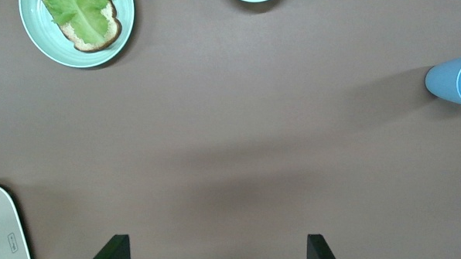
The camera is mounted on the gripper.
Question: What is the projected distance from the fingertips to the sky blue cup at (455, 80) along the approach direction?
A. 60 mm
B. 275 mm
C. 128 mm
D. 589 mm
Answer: B.

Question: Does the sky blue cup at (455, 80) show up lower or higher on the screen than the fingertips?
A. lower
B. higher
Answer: B.

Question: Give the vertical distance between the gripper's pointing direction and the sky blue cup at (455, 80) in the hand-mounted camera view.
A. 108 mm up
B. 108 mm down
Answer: A.

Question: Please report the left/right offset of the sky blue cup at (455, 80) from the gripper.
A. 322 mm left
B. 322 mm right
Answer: B.

